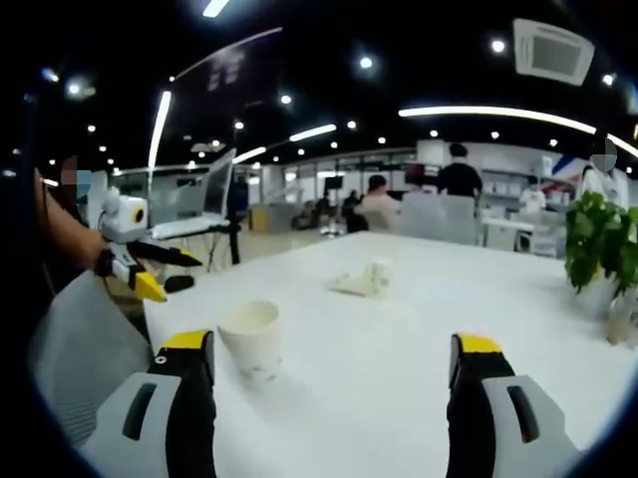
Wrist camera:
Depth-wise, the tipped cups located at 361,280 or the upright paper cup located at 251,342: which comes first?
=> The upright paper cup
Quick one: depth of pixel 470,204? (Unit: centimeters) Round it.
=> Roughly 95 cm
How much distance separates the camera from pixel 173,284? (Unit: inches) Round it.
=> Roughly 18 in
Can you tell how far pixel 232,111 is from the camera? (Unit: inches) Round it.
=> Roughly 21 in
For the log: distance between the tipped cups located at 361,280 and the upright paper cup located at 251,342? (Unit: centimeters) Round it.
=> Roughly 33 cm
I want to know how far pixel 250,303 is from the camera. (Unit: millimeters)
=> Roughly 229 mm
